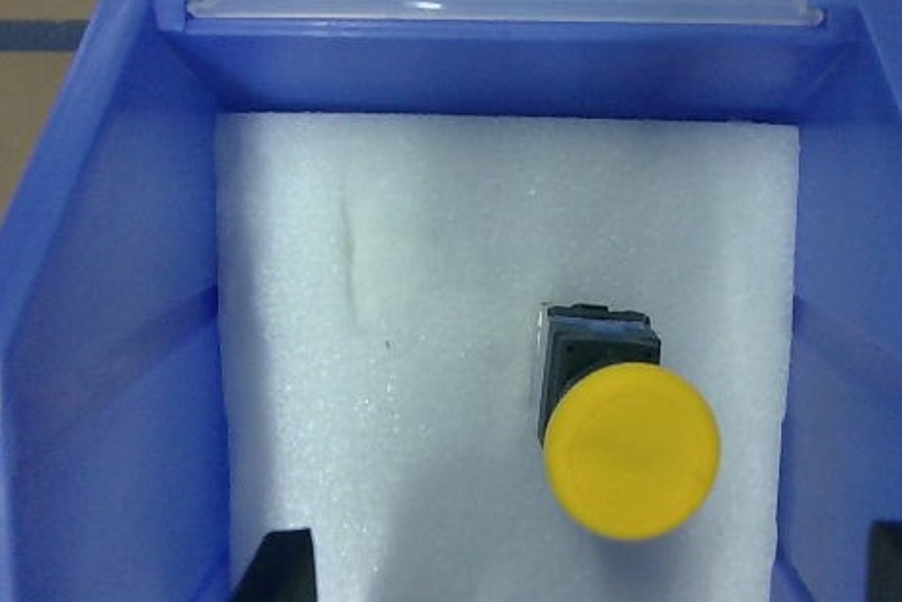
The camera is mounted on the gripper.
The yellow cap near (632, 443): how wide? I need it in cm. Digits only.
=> 3.9
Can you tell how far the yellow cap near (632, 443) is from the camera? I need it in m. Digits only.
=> 0.195
